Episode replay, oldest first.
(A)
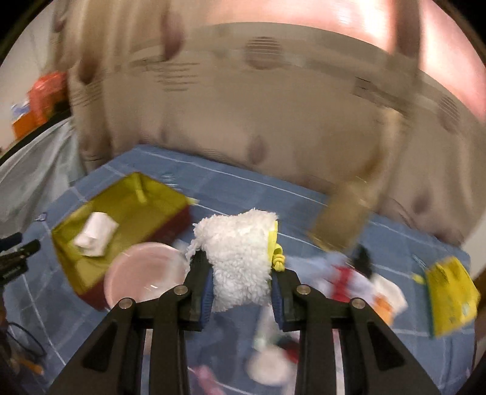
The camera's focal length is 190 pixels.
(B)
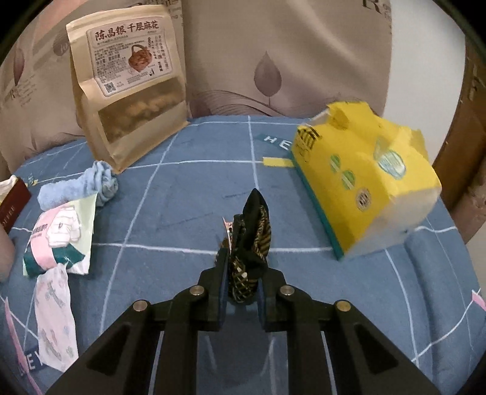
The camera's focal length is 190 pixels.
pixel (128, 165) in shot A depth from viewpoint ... 45.3 cm.
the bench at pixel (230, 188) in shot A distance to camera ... 40.3 cm.
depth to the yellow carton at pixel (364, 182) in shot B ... 10.6 cm.
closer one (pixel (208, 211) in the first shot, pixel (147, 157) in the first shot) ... Pixel (208, 211) in the first shot.
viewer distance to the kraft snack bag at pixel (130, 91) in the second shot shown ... 18.1 cm.
